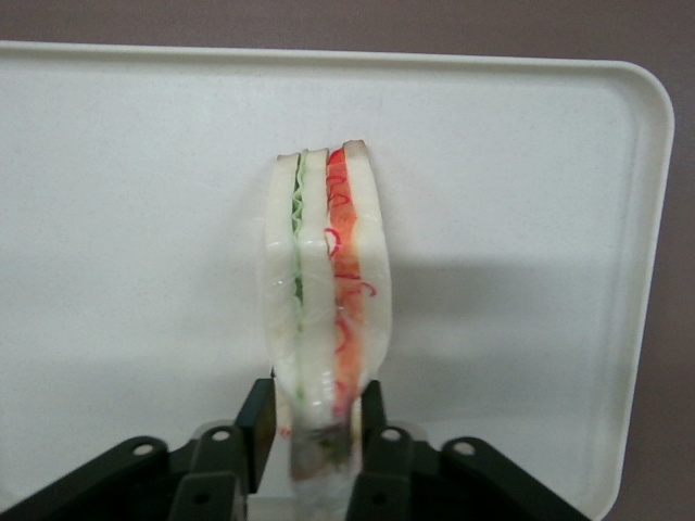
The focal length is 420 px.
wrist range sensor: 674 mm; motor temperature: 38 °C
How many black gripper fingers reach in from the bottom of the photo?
There are two black gripper fingers.
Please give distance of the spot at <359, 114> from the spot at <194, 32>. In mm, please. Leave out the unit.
90
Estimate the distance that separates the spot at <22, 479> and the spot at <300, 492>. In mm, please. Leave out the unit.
200
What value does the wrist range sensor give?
674 mm
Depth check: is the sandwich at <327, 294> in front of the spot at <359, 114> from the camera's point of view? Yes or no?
Yes
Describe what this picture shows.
A black two-fingered gripper is at a clear-wrapped sandwich with green and red-orange filling, above a pale tray on a brownish surface.
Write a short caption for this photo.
A robot gripper with a wrapped sandwich over a pale tray.
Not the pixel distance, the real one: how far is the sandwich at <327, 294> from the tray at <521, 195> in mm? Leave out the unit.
128
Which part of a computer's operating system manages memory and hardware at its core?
The kernel
